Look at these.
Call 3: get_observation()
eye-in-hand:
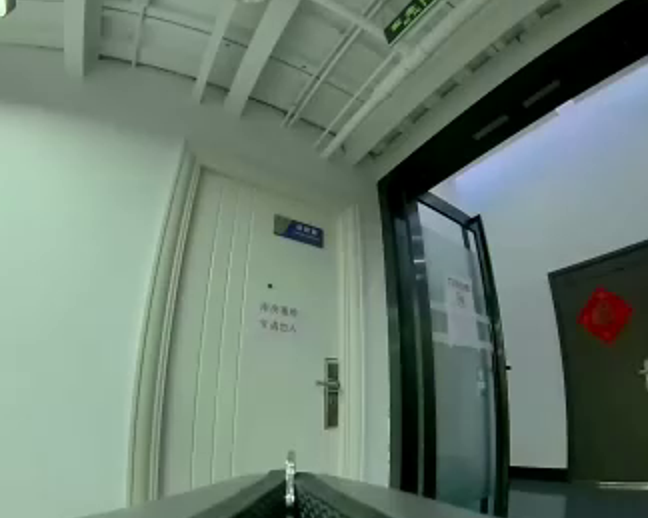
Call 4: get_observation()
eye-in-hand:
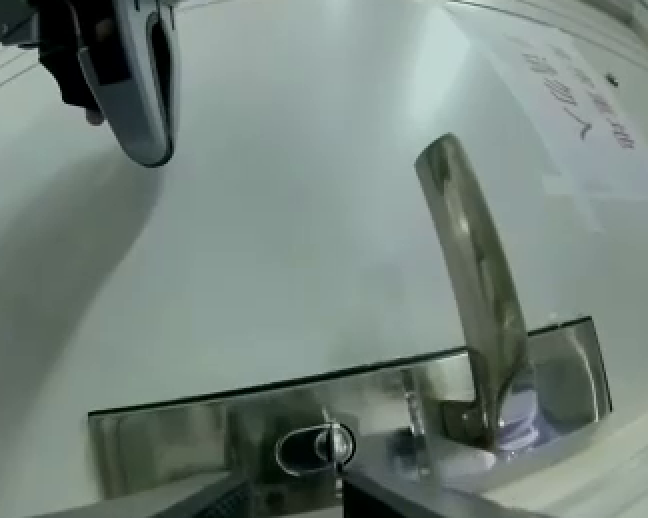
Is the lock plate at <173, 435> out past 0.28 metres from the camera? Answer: No
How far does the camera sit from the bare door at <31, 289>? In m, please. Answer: 0.16 metres
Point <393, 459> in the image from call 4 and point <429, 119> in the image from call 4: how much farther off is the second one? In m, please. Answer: 0.11 metres
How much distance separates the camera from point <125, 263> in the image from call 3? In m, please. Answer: 1.07 metres
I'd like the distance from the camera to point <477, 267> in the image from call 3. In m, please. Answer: 2.12 metres
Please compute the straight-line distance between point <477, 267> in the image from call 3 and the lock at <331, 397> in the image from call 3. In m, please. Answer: 1.46 metres
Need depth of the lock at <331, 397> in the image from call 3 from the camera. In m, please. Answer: 1.33 metres
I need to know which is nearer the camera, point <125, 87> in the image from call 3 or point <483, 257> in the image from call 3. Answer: Point <125, 87> in the image from call 3
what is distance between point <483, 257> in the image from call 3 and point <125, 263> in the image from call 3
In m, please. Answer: 2.23 metres
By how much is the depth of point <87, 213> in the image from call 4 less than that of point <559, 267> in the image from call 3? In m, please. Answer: 3.01 metres
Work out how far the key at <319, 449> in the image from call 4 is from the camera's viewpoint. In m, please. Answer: 0.13 metres
